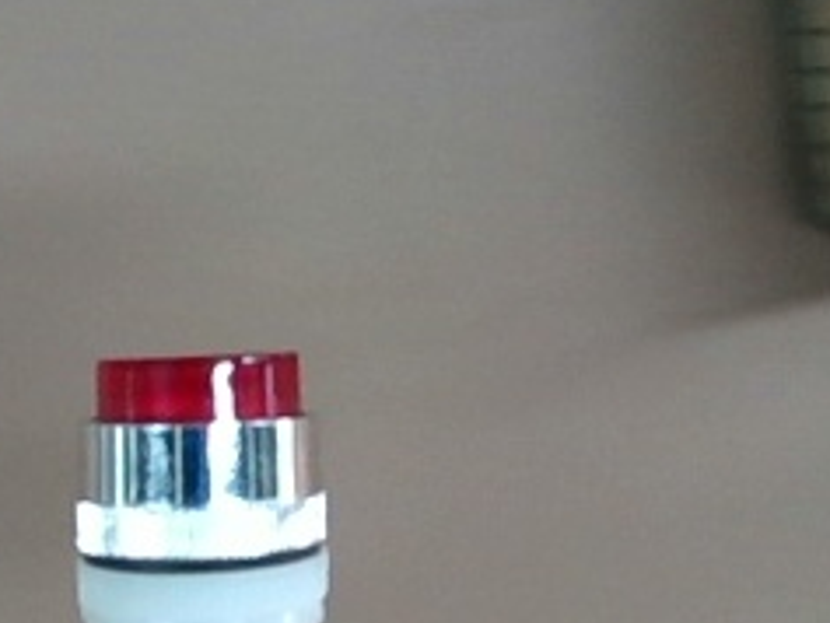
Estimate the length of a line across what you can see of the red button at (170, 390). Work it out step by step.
Physical span: about 2.4 cm
Opposite edges: (98, 393), (298, 385)
Span in pixels = sqrt((298 - 98)^2 + (393 - 385)^2) = 200 px
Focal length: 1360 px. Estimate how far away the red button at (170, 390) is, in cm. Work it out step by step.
Distance = focal length * physical span / span in pixels = 1360 * 2.4 / 200 = 16.3 cm
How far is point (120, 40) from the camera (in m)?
0.439
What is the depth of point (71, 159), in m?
0.445
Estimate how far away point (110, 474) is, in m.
0.161
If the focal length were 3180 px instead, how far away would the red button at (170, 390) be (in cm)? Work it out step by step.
Distance = focal length * physical span / span in pixels = 3180 * 2.4 / 200 = 38.2 cm
